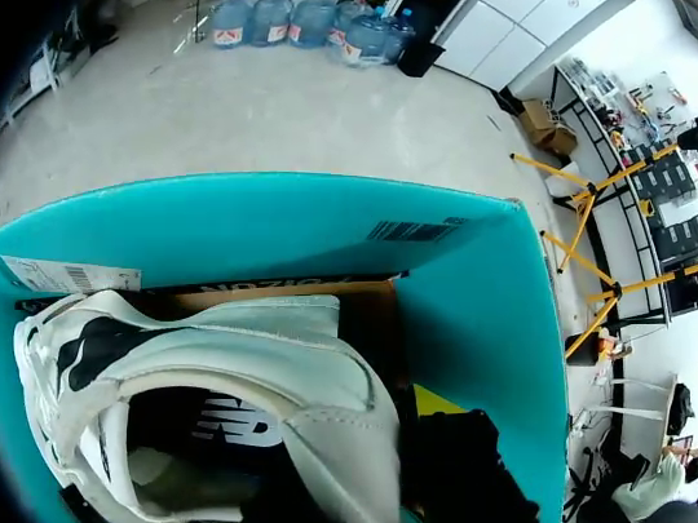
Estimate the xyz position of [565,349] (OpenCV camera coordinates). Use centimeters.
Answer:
(136.4, 54.2, 125.6)

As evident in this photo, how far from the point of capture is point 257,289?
0.205 m

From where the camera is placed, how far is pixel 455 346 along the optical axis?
6.07 inches

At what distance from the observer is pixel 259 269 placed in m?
0.151

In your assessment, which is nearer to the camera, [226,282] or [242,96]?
[226,282]

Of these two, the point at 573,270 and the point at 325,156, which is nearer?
the point at 325,156

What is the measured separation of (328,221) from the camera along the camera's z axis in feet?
0.351

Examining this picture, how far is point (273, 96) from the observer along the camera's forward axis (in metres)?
1.266

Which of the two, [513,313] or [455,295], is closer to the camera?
[513,313]

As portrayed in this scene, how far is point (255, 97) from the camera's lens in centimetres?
123.3

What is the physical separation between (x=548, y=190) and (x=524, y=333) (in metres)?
2.363

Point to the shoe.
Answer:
[203, 357]

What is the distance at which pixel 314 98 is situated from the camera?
133.0 cm

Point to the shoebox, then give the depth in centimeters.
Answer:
[283,226], 10.6 centimeters

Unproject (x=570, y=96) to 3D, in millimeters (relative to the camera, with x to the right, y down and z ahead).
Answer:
(2191, -1866, 1734)

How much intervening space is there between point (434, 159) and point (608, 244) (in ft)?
6.167

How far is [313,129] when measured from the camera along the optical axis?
1.256 meters

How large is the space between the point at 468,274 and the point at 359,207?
8.0 cm

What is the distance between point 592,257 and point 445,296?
8.690 feet
